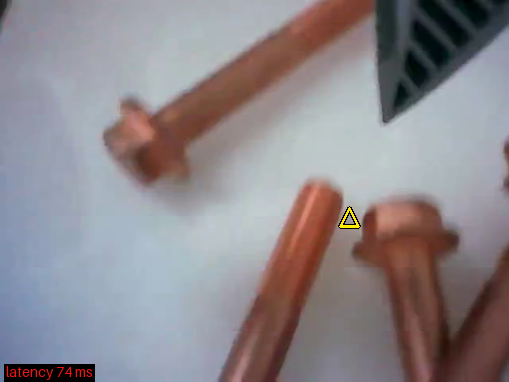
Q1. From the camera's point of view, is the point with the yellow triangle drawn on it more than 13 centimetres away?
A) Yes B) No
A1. A

